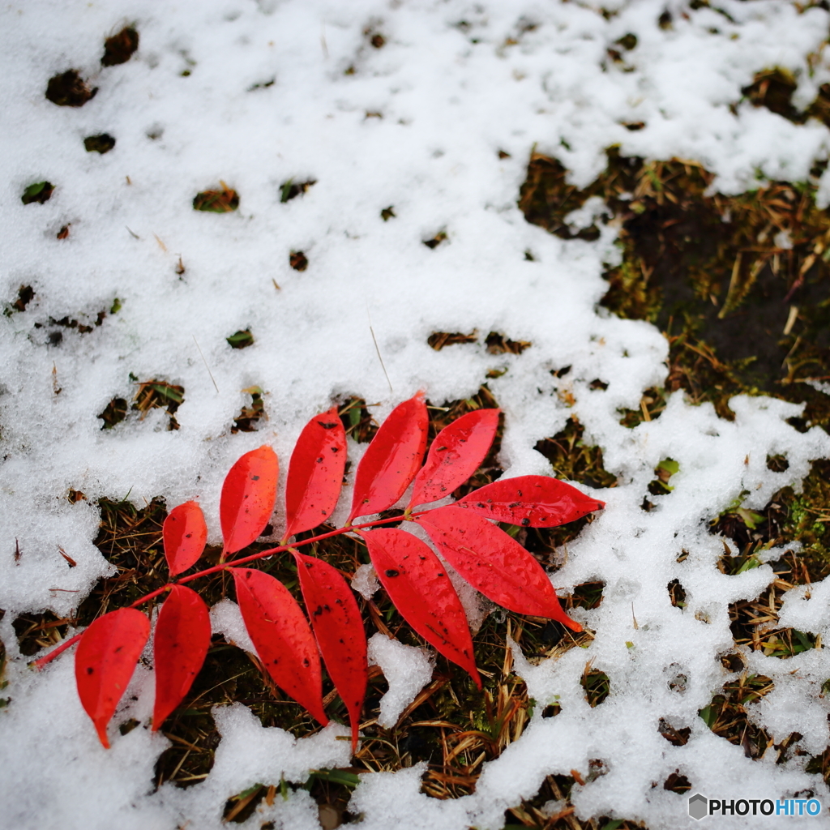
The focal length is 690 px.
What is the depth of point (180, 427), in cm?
24.5
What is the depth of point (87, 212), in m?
0.27
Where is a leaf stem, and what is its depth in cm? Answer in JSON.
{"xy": [233, 563], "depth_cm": 21.7}
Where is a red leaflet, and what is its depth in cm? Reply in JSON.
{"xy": [337, 631], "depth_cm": 20.4}
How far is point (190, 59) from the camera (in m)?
0.29
